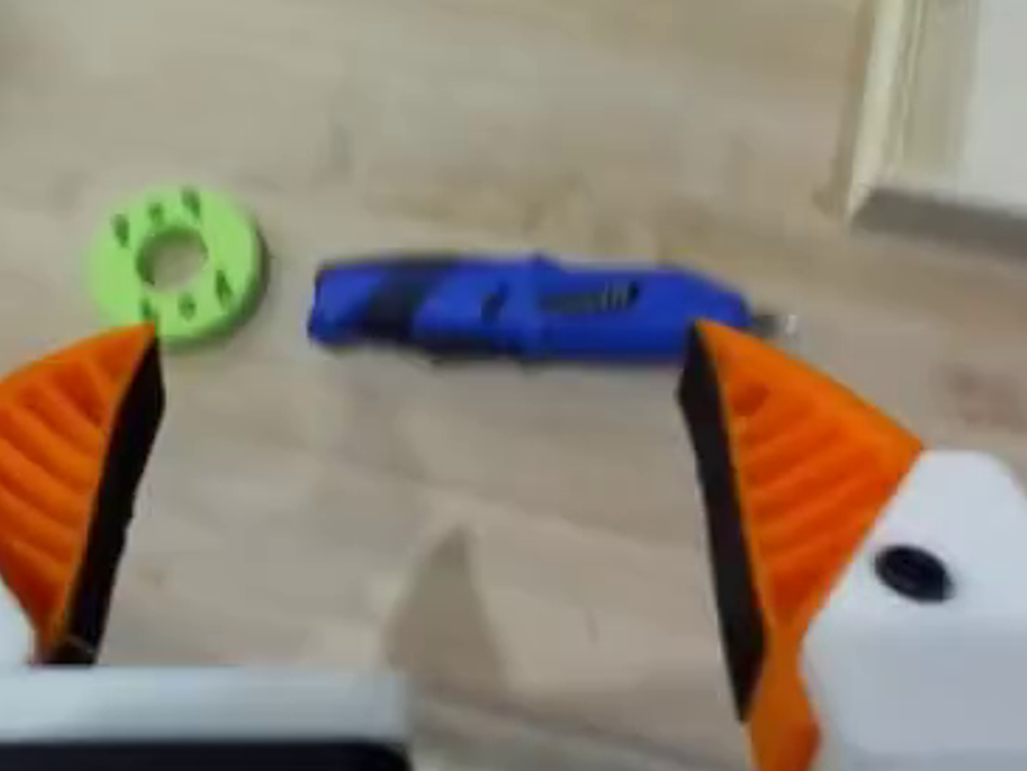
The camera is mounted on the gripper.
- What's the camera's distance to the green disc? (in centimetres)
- 52.1 centimeters
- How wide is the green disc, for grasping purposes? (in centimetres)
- 9.0 centimeters
